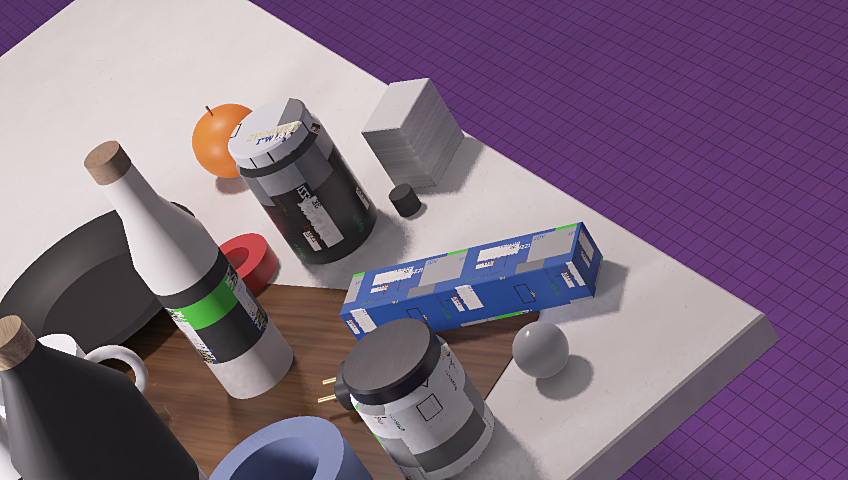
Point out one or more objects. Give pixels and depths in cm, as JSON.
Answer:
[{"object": "bottle", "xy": [193, 279], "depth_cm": 160.0}, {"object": "jar", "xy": [302, 181], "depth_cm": 170.2}]

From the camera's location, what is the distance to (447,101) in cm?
335.7

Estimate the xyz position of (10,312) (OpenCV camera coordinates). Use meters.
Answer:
(-0.365, 0.064, 1.908)

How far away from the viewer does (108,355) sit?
1678 mm

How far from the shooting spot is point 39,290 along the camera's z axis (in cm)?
192.3

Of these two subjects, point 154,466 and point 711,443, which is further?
point 711,443

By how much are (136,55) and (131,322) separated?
473mm

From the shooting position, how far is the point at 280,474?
1.544m

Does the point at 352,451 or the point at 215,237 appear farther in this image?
the point at 215,237

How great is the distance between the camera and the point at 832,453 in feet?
7.885

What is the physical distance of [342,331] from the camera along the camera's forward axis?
1674 mm

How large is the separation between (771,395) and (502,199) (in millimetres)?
908

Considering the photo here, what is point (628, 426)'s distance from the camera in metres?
1.437

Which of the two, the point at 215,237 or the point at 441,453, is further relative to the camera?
the point at 215,237

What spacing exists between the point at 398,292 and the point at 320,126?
0.179 metres

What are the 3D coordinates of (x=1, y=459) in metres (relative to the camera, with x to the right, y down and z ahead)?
(-0.308, 0.160, 1.574)

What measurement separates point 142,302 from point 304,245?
0.181 meters

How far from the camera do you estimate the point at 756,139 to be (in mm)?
2903
